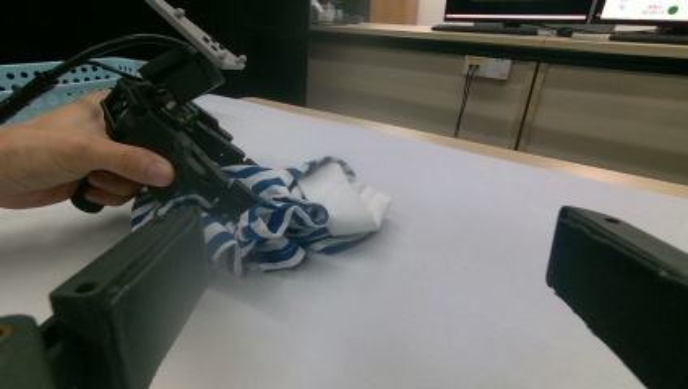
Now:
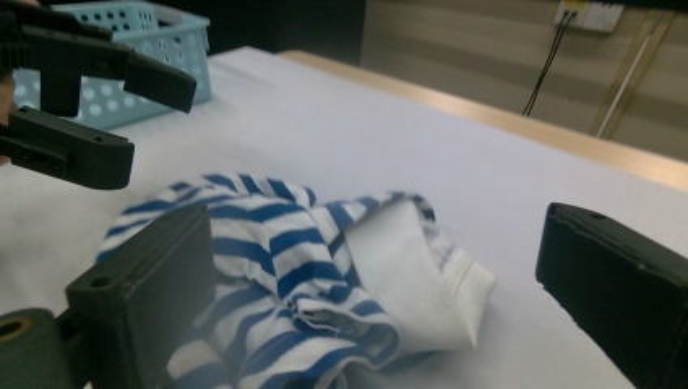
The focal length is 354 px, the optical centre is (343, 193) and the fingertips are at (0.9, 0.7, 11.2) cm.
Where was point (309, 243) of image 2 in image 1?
[276, 186]
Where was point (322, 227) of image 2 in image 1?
[283, 177]
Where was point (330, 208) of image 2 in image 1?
[288, 169]
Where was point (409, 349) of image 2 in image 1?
[340, 235]
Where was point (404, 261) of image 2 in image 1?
[334, 191]
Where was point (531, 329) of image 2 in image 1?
[419, 231]
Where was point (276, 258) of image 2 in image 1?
[260, 194]
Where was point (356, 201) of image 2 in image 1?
[303, 164]
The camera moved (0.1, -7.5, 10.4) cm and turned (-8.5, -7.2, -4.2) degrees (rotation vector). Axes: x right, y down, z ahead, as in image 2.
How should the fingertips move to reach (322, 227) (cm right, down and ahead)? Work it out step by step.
Same point in image 1: (283, 177)
Lens distortion: small
With the camera's turn undone = (283, 177) rotated by (8.5, 7.2, 4.2) degrees = (331, 121)
Parallax in y = 121 - 227 = -106 px
Pixels from centre = 121 - 193 = -72 px
Depth = (focal length × move down - pixels from centre × move ahead) / parallax = (354 × (-7.5) - (-72) × 10.4) / (-106) = (-2655 - (-748.8)) / (-106) = -1906.2 / (-106) = 18.0 cm
Right of the camera = (x - centre x) × depth / focal length = (322 - 343) × 18.0 / 354 = -1.1 cm
Down from the camera = (y - centre y) × depth / focal length = (227 - 193) × 18.0 / 354 = 1.7 cm
Offset = (right, down, depth) - fingertips = (-1.1, 1.7, 18.0) - (0.9, 0.7, 11.2) = (-2.0, 1.0, 6.8) cm
Is that point where the fingertips would close? no
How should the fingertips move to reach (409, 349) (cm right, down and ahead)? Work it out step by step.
Same point in image 1: (340, 235)
Lens distortion: small
With the camera's turn undone = (340, 235) rotated by (8.5, 7.2, 4.2) degrees = (383, 184)
Parallax in y = 184 - 349 = -165 px
Pixels from centre = 184 - 193 = -9 px
Depth = (focal length × move down - pixels from centre × move ahead) / parallax = (354 × (-7.5) - (-9) × 10.4) / (-165) = (-2655 - (-93.6)) / (-165) = -2561.4 / (-165) = 15.5 cm
Right of the camera = (x - centre x) × depth / focal length = (409 - 343) × 15.5 / 354 = 2.9 cm
Down from the camera = (y - centre y) × depth / focal length = (349 - 193) × 15.5 / 354 = 6.8 cm
Offset = (right, down, depth) - fingertips = (2.9, 6.8, 15.5) - (0.9, 0.7, 11.2) = (2.0, 6.1, 4.3) cm
Is that point where the fingertips would close? no
